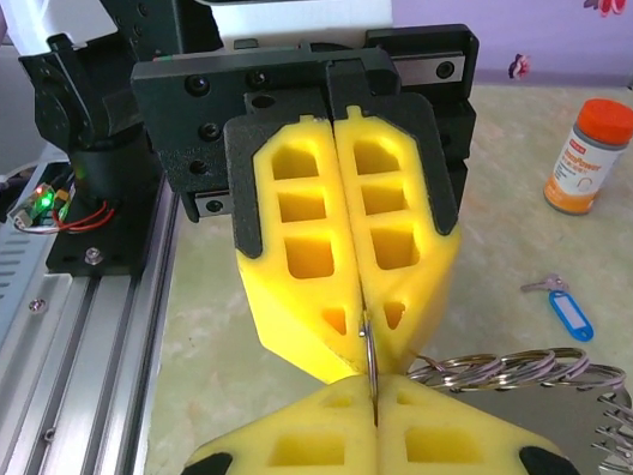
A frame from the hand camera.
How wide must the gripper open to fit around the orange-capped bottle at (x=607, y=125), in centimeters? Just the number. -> 4.7
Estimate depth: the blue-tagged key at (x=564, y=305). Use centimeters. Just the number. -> 38.9
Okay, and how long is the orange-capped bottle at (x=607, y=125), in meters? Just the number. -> 0.116
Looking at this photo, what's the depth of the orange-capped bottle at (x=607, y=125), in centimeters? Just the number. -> 41.4
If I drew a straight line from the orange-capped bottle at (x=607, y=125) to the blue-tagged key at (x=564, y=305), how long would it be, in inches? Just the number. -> 6.5
